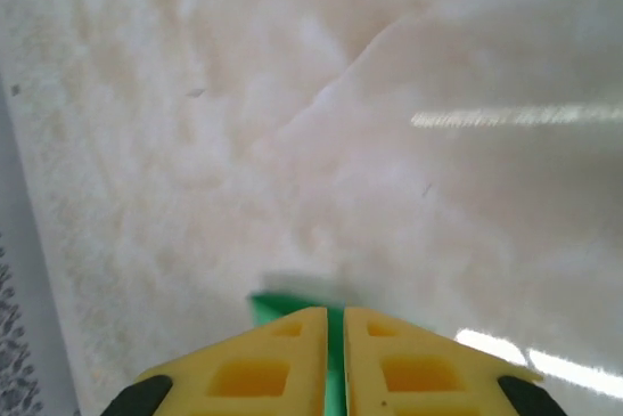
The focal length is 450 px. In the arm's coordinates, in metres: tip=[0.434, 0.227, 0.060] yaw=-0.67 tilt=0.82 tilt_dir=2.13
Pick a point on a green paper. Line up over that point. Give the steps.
Green paper: at (271, 307)
Where the gripper would land: (460, 256)
Gap right in the image ≈ -0.088 m
Gap up in the image ≈ -0.050 m
Image right, in the arm's axes = (cos(yaw), sin(yaw)) = (cos(-0.67), sin(-0.67)) = (0.784, -0.621)
Image up, in the arm's axes = (-sin(yaw), cos(yaw)) = (0.621, 0.784)
Move = gap right · image right + gap up · image up = -0.088 · (0.784, -0.621) + (-0.050) · (0.621, 0.784) = (-0.100, 0.015) m
Goal = tip + move = (0.434, 0.227) + (-0.100, 0.015) = (0.334, 0.242) m
Distance to move = √((-0.100)² + 0.015²) = 0.101 m
Lined up to begin with (within 0.02 m)? 0.101 ≥ 0.02, so no
